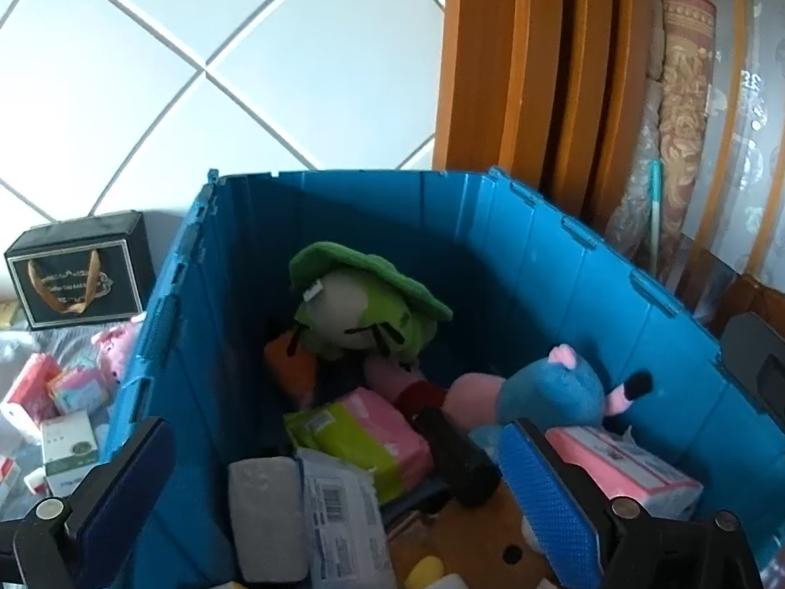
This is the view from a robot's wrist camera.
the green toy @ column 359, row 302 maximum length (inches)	6
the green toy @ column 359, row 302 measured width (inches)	4
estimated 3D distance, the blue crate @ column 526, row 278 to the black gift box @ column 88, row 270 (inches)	27
